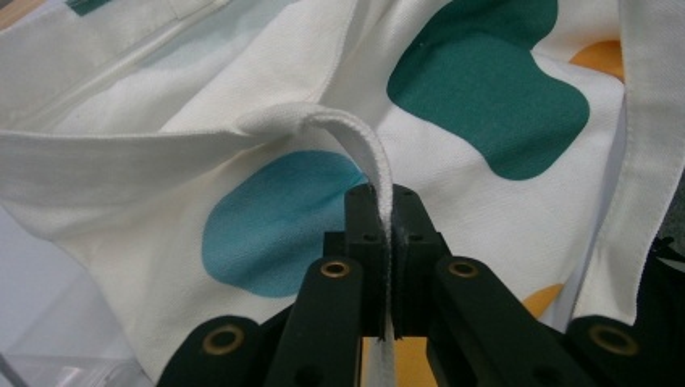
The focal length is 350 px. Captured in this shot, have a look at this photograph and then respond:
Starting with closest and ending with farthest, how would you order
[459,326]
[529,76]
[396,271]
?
[459,326] < [396,271] < [529,76]

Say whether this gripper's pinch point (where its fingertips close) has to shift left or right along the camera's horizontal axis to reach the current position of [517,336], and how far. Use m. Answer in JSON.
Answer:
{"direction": "right", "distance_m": 0.018}

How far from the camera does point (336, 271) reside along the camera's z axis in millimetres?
76

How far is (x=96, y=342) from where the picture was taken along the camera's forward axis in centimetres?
18.2

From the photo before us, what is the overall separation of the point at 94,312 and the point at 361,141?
178mm

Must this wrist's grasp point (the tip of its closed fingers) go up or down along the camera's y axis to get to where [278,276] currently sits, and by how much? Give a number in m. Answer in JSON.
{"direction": "down", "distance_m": 0.031}

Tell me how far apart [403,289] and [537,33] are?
20.4 centimetres

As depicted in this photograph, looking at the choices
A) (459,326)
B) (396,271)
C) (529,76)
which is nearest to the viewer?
(459,326)

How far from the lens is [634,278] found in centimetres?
15.9

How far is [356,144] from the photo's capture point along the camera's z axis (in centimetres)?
12.6

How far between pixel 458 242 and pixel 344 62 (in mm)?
111

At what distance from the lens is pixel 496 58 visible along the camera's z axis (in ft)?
0.671

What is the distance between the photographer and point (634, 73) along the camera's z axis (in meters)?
0.182

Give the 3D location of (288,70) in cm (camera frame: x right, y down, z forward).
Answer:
(-2.8, -6.3, 17.9)

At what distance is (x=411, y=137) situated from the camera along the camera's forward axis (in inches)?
7.67

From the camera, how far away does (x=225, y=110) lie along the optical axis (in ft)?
0.578

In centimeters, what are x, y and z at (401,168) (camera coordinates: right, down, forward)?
(3.1, -1.4, 18.8)

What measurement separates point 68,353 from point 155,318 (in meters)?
0.063

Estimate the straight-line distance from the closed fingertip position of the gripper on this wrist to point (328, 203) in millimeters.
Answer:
53

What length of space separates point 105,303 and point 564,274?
239 millimetres

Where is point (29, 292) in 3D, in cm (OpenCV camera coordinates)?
(-17.8, 5.6, 19.8)

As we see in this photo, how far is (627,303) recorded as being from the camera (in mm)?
157

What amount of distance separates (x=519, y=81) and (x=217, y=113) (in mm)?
167

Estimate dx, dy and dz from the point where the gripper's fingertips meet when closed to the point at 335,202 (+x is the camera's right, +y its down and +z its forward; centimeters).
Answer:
(-1.3, -0.3, 5.1)

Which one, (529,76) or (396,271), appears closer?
(396,271)

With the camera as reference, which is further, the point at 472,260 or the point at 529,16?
the point at 529,16
